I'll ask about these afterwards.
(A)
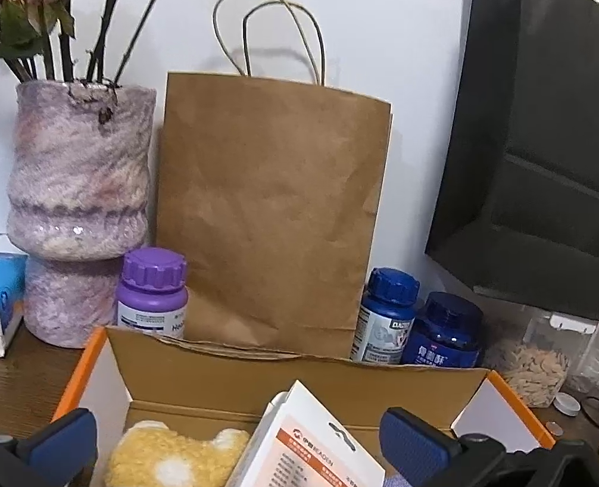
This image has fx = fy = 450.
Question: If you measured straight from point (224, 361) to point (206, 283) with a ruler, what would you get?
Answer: 11.4cm.

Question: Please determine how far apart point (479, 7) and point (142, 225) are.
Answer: 41.2cm.

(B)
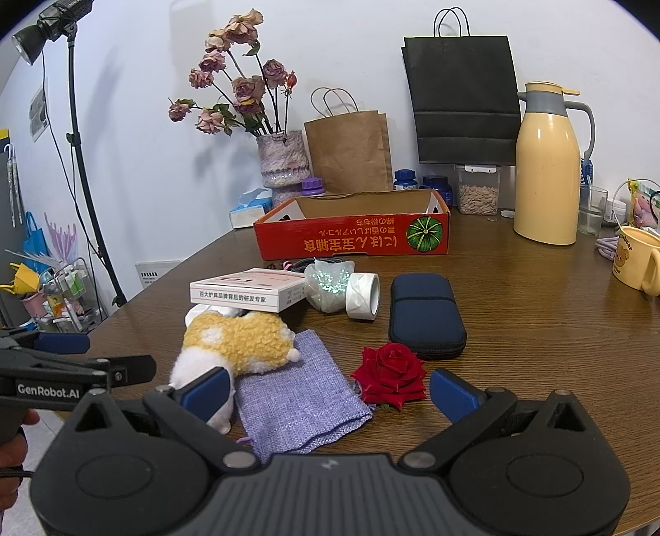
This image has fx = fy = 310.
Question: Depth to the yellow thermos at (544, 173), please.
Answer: 42.2cm.

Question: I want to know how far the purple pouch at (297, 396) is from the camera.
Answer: 24.6cm.

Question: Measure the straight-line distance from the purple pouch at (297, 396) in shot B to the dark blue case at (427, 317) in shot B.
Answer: 14.2cm.

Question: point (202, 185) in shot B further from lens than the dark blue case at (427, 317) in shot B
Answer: Yes.

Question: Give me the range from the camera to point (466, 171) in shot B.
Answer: 63.0cm.

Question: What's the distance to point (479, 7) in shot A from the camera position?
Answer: 39.7cm.

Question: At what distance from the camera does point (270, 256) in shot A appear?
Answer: 39.9cm.

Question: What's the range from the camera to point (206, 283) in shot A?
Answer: 41.4cm.

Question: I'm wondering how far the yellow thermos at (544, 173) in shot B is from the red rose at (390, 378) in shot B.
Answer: 48.9cm.

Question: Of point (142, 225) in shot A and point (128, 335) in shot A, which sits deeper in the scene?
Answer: Point (142, 225) in shot A.

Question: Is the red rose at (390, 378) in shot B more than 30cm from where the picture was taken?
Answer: No.

